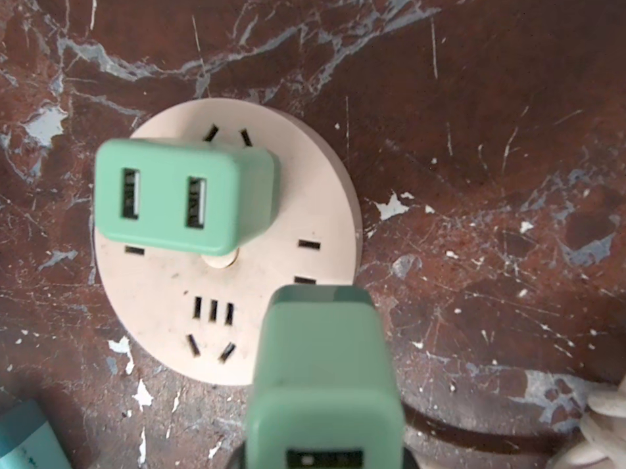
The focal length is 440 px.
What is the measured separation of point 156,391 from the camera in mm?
212

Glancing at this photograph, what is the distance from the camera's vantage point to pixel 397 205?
0.588ft

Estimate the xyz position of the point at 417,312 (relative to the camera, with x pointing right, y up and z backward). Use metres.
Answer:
(0.043, -0.030, -0.185)

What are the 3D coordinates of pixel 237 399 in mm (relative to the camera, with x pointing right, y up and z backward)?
(-34, -70, -206)

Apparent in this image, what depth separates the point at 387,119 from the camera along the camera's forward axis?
17.4cm

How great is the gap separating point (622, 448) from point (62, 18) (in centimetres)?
26.3

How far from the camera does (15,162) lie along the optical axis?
20.5 cm

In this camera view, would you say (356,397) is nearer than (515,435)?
Yes

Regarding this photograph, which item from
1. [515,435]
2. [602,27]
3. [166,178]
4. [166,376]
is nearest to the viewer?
[166,178]

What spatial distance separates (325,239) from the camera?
157 millimetres

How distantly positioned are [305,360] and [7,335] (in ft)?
0.68

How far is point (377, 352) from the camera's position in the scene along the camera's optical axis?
3.23 inches

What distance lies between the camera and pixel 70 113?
19.6 cm

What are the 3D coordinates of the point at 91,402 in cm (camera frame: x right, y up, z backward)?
(-10.7, -7.6, -21.9)

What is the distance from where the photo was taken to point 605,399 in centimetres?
15.2

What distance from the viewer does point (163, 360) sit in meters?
0.18

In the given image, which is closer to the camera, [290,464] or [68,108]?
[290,464]

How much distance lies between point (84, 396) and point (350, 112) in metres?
0.18

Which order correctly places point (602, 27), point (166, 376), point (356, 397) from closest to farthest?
1. point (356, 397)
2. point (602, 27)
3. point (166, 376)

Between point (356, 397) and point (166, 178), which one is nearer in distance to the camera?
point (356, 397)

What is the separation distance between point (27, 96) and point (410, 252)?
7.12 inches
